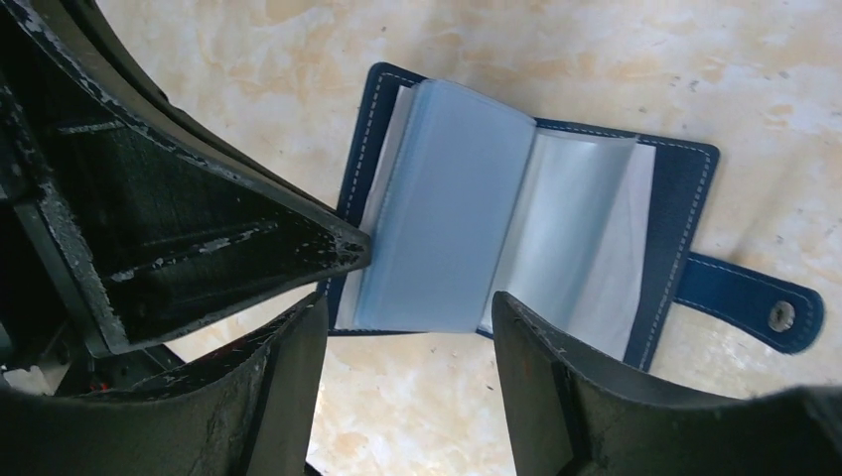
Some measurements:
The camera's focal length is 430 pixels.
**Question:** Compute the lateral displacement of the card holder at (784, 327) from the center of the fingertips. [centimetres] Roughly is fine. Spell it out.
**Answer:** Thirteen centimetres to the right

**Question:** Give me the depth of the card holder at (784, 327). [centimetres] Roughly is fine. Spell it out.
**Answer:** Fifteen centimetres

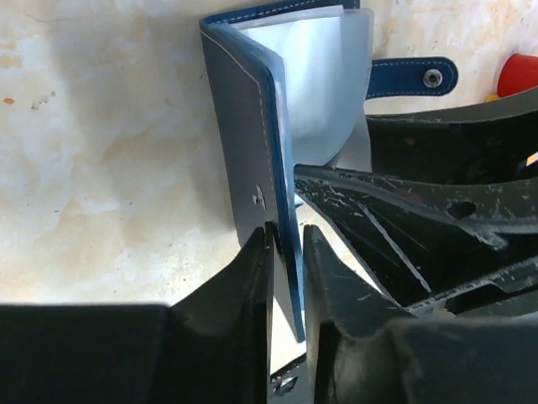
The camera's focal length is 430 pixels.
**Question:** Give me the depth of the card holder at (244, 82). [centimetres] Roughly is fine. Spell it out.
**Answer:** Thirteen centimetres

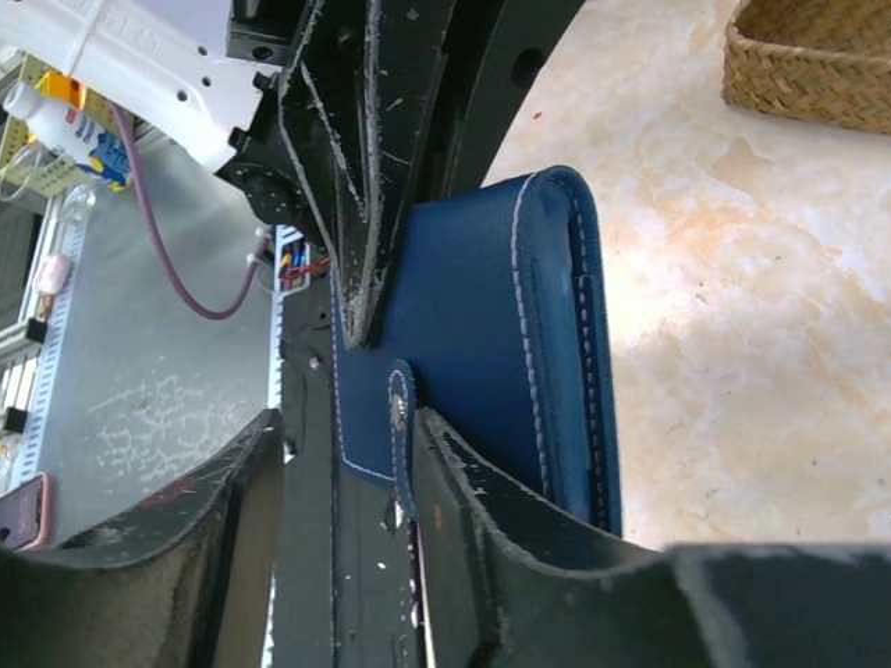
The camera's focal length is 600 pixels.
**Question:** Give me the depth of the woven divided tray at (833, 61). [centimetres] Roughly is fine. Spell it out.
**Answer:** Thirty-one centimetres

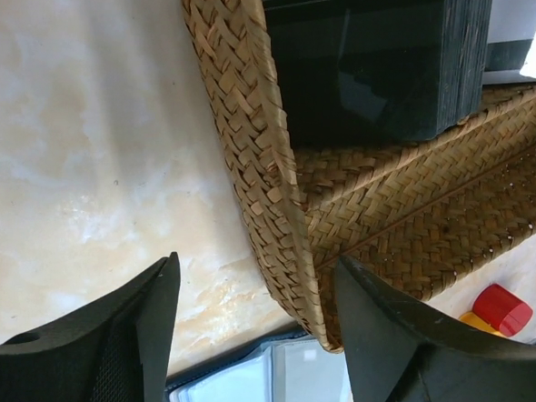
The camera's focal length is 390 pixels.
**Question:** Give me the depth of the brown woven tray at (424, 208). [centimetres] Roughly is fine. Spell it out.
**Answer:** Twenty-seven centimetres

